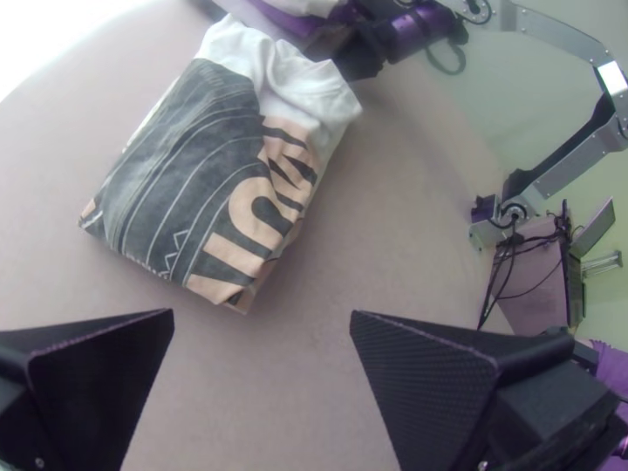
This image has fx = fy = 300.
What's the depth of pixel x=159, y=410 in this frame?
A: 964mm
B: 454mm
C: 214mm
C
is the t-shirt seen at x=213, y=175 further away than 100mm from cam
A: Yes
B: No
A
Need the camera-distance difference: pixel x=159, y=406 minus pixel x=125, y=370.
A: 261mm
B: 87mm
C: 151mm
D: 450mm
C
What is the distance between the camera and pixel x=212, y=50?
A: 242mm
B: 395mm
A
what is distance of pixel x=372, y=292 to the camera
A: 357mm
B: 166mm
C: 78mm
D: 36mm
A
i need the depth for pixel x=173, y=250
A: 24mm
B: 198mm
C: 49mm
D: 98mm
B
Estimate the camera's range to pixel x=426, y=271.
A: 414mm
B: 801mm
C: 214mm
A
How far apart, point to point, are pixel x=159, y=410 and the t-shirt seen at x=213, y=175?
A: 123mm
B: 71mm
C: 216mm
C
